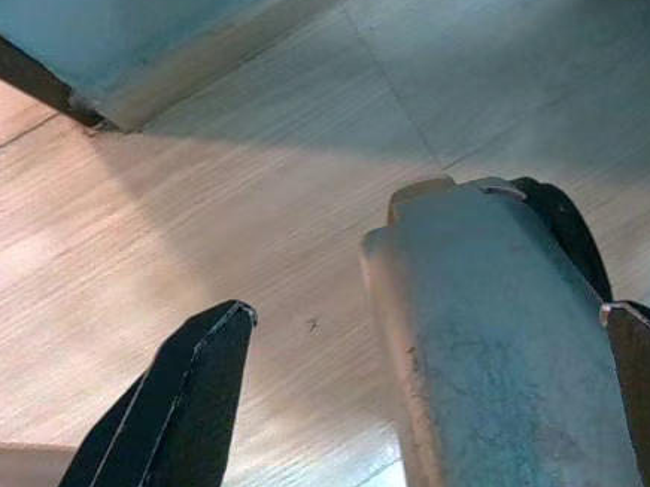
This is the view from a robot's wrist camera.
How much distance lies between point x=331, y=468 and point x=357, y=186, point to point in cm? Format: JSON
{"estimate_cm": 25.5}
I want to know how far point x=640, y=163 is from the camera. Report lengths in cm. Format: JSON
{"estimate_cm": 53.5}
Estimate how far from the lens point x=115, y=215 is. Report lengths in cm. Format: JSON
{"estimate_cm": 60.0}
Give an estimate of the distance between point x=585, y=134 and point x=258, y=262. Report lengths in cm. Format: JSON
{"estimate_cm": 32.8}
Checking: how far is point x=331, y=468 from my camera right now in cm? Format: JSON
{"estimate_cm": 54.6}
